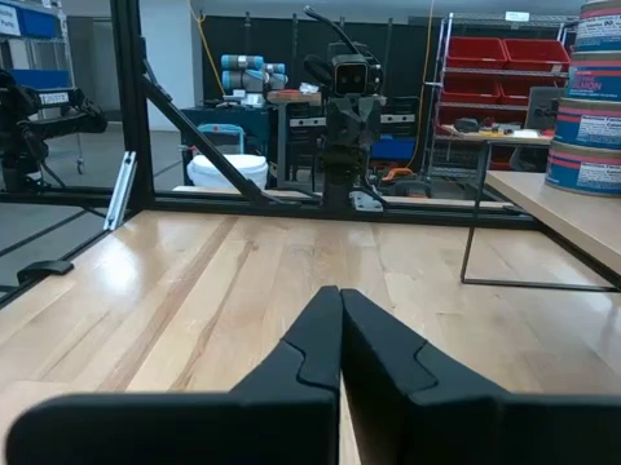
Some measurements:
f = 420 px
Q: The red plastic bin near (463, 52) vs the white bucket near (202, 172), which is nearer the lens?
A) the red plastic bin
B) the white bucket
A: B
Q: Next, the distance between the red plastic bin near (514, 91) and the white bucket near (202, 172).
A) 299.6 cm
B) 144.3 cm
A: A
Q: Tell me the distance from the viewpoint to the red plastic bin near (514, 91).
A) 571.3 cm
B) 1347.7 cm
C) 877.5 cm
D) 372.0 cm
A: D
